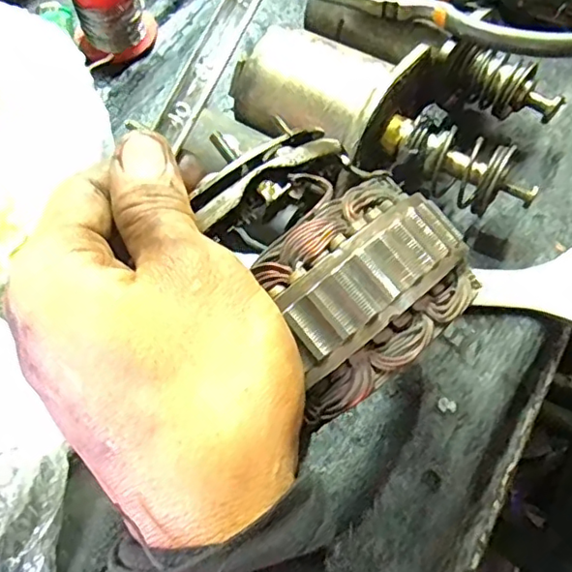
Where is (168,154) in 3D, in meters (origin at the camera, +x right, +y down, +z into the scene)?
(-0.039, -0.044, 0.191)

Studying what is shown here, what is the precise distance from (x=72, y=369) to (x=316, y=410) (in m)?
0.075

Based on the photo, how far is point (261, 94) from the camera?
0.953ft

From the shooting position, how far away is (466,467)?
253 mm

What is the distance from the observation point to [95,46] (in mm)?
367

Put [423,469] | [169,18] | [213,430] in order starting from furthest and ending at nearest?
[169,18], [423,469], [213,430]

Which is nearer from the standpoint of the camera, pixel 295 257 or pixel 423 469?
pixel 295 257

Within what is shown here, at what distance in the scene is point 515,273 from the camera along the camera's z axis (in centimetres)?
28.5

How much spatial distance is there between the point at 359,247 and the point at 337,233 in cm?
1.0

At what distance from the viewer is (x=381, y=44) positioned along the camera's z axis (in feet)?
1.050

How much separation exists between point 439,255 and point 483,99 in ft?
0.555

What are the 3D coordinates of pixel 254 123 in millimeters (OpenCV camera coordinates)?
(-17, -85, 301)

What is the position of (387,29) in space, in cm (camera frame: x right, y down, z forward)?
(5.5, -13.9, 31.3)

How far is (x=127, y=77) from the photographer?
36.5 centimetres

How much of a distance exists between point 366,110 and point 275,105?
4.8cm

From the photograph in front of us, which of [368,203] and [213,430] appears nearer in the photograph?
[213,430]

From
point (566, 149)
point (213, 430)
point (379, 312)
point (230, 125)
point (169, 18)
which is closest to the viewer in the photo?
point (213, 430)

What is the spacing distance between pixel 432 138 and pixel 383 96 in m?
0.033

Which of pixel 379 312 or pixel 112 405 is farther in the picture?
pixel 379 312

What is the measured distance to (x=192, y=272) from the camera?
15.1cm

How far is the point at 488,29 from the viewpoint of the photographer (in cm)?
27.6

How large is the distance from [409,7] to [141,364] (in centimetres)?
24.3

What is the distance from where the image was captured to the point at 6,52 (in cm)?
26.1
